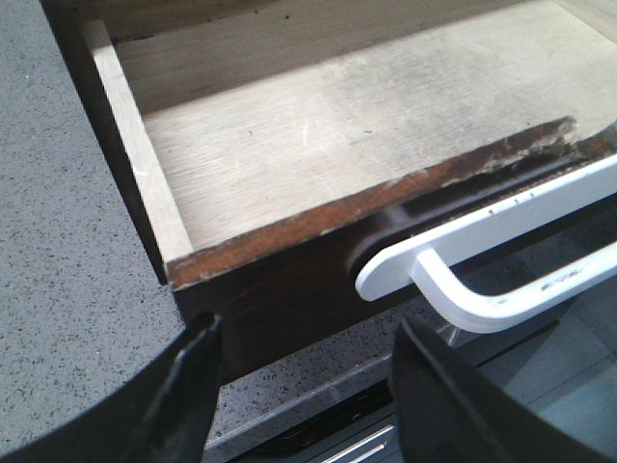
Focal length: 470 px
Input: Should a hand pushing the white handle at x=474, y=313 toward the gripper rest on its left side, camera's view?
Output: No
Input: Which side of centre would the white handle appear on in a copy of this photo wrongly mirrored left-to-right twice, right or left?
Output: Right
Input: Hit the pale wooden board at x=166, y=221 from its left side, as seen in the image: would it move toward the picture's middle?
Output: Yes
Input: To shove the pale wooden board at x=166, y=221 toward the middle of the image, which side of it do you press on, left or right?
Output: Left
